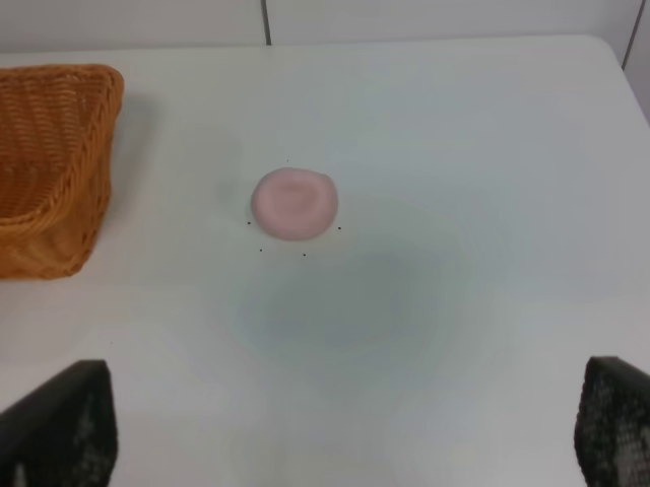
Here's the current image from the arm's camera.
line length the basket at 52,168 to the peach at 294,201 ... 0.23 metres
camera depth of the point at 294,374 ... 0.42 metres
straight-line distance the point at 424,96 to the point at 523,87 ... 0.10 metres
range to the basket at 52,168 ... 0.56 metres
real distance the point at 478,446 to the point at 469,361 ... 0.06 metres
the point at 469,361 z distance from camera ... 0.42 metres
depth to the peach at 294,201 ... 0.49 metres
